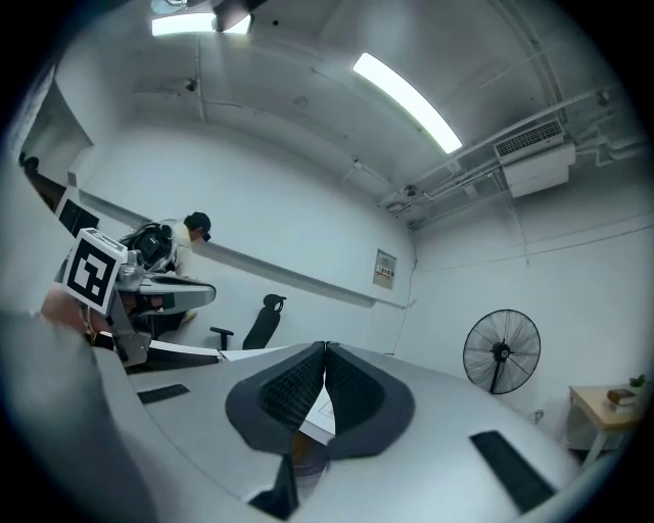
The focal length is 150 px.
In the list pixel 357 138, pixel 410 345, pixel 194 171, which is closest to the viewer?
pixel 194 171

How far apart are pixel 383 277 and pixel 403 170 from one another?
1642mm

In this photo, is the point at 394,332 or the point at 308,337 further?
the point at 394,332

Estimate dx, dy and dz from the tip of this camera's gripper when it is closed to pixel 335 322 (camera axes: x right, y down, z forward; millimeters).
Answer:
(126, 715, 1871)

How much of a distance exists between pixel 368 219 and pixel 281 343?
2.10 m

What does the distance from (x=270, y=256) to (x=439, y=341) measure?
8.140 ft

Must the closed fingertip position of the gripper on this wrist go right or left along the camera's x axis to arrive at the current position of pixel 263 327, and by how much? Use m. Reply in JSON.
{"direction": "left", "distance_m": 0.570}

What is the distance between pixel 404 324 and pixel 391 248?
1.30 metres

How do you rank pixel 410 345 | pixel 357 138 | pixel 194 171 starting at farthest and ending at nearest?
1. pixel 410 345
2. pixel 357 138
3. pixel 194 171

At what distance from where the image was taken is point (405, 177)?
201.3cm

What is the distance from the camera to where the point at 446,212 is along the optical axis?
2.12 m

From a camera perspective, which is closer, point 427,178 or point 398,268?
point 427,178

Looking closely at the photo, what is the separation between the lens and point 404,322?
2.37m

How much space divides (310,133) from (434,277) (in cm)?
274.5

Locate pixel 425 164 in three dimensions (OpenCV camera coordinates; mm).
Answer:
(1380, -1397, 1710)

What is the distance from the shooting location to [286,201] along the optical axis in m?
1.76

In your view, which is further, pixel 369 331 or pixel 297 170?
pixel 369 331

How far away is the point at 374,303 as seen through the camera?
2220 mm

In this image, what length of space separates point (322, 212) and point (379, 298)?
1462 millimetres

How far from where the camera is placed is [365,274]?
6.918ft

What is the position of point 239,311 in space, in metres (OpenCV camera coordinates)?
(-0.941, 0.501, 1.498)

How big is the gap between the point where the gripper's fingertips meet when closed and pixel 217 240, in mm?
1743

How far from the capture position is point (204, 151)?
136.9 centimetres

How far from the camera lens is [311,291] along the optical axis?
1887mm

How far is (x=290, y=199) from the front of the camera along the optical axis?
1.78m

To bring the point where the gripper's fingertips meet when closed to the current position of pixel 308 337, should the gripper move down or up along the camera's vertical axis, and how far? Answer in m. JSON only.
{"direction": "down", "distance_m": 0.848}

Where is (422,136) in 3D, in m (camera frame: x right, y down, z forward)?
(1.137, -1.528, 1.333)
